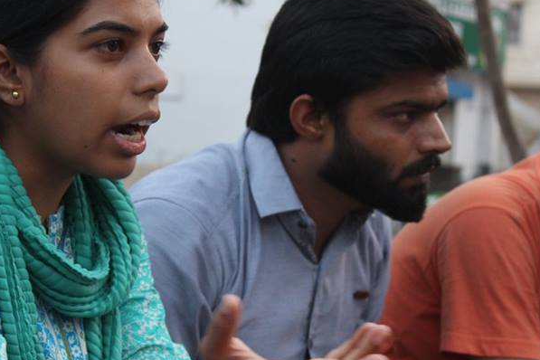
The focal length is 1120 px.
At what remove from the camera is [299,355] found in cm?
306

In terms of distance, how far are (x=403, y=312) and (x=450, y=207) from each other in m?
0.38

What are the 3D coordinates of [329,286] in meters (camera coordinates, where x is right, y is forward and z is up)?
(0.17, 3.09, -0.29)

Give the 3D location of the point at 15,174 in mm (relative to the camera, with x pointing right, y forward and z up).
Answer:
(-472, 2072, 11)

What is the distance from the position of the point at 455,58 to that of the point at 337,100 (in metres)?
0.35

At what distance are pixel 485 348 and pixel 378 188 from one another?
521 millimetres

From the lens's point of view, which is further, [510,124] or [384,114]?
[510,124]

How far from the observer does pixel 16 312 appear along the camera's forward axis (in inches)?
78.7

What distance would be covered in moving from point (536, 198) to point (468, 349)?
519 mm

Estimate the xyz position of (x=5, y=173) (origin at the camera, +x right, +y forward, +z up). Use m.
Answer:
(-0.49, 2.05, 0.01)

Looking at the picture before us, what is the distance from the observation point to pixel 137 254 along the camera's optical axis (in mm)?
2306

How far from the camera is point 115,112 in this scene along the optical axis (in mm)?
2117

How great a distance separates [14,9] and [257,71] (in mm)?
1321

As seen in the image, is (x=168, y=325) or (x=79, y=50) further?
(x=168, y=325)

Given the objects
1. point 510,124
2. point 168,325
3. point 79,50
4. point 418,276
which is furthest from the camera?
point 510,124

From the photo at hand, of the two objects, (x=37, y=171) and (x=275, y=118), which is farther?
(x=275, y=118)

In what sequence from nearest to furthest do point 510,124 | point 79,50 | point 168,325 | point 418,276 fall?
point 79,50 < point 168,325 < point 418,276 < point 510,124

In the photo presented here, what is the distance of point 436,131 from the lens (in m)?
3.11

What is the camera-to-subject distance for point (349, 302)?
3186 millimetres

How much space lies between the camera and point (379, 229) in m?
3.34

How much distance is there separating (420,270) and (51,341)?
1.51 metres

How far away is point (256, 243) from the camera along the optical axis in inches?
116

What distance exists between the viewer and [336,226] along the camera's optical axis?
10.3 ft
